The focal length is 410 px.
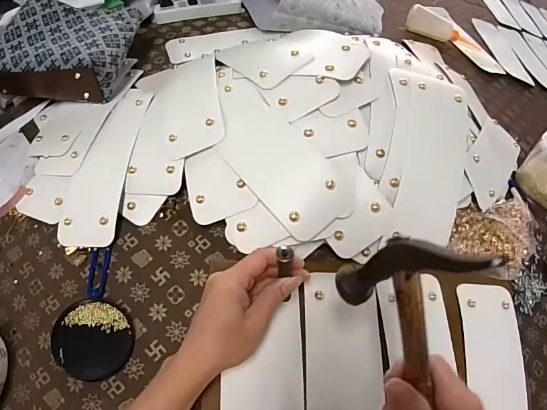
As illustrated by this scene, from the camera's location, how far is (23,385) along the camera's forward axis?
0.38 metres

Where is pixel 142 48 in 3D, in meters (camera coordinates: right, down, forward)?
(-0.249, -0.317, 0.746)

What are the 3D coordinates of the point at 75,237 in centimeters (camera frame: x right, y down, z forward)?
(-25.4, 3.6, 48.6)

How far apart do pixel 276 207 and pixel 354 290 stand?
0.586 feet

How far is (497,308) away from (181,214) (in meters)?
0.42

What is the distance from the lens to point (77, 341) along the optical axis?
41.3cm

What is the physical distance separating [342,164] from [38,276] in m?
0.40

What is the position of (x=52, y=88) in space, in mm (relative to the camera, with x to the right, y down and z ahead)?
(-371, -215, 618)

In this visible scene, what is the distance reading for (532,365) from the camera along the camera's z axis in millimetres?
431

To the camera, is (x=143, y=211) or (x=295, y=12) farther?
(x=295, y=12)

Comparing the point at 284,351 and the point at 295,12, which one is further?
the point at 295,12

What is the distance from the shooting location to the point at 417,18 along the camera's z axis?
0.81m

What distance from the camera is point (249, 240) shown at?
1.558 ft

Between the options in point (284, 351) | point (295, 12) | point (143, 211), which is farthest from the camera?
point (295, 12)

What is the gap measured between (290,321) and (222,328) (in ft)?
0.34

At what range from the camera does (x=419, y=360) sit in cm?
26.9

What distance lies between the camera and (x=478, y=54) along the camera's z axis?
82.8cm

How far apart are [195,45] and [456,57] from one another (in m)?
0.56

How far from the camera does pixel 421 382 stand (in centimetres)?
26.5

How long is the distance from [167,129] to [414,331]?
1.346ft

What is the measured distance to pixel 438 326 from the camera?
0.45 meters

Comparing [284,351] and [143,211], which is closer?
[284,351]

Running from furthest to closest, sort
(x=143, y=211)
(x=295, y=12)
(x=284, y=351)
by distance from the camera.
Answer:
(x=295, y=12) > (x=143, y=211) > (x=284, y=351)
